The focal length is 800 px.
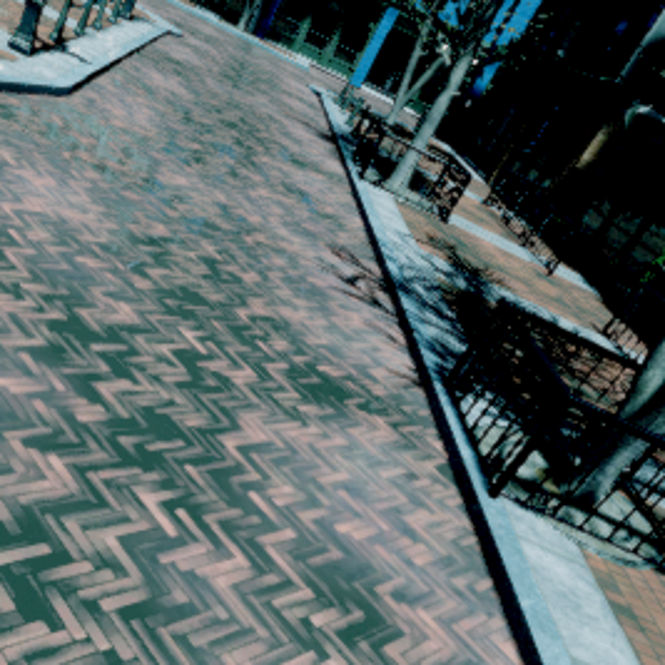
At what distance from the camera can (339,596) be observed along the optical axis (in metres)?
4.74

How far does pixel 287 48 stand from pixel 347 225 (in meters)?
27.8

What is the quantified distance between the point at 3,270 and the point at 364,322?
4.56 m

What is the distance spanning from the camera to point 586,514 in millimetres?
7396

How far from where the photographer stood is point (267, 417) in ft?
20.6

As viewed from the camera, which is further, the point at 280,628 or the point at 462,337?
the point at 462,337

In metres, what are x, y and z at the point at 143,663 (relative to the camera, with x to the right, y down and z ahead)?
(-0.87, 1.54, 3.48)

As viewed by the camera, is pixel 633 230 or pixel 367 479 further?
pixel 633 230

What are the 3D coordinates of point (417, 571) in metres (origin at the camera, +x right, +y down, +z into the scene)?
(0.54, 1.63, 5.44)

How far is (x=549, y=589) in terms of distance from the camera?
5861 millimetres

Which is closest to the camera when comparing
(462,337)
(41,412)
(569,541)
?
(41,412)

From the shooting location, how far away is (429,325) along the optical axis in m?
10.3

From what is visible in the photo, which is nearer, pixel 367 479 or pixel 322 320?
pixel 367 479

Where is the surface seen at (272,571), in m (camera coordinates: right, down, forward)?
(-0.36, 1.42, 4.60)

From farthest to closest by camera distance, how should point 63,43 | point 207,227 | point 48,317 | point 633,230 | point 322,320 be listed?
1. point 633,230
2. point 63,43
3. point 207,227
4. point 322,320
5. point 48,317

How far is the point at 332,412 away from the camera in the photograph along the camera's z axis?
697cm

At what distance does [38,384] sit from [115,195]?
463 cm

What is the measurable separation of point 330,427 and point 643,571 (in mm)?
2837

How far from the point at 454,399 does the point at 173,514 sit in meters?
4.12

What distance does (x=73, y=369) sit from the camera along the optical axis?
539cm

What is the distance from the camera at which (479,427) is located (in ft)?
26.1

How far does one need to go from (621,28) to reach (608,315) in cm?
1201

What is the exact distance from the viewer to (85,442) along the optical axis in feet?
15.5
